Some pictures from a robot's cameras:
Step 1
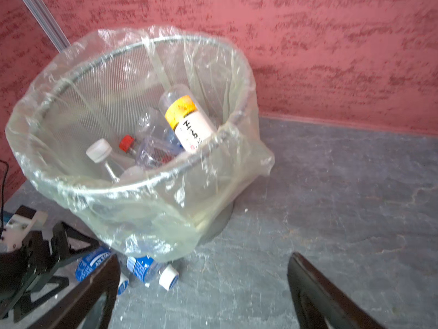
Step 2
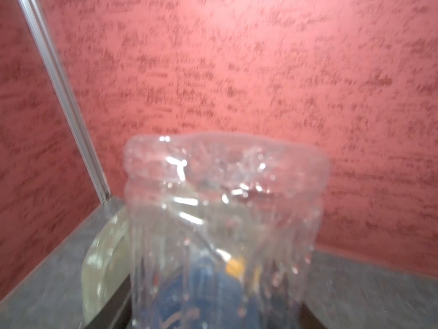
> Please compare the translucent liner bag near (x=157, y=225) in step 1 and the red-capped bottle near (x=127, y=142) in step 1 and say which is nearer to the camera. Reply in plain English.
The translucent liner bag, I think.
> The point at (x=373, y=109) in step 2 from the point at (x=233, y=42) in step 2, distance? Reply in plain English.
Just about 0.307 m.
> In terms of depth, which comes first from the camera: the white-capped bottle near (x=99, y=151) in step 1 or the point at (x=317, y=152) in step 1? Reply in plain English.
The white-capped bottle near (x=99, y=151) in step 1 sits closer.
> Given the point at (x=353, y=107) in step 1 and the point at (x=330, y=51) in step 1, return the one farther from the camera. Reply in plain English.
Farther: the point at (x=353, y=107) in step 1
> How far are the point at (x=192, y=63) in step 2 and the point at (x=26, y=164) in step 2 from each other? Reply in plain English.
Straight line: 0.567 m.
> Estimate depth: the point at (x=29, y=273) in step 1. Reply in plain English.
0.226 m from the camera.
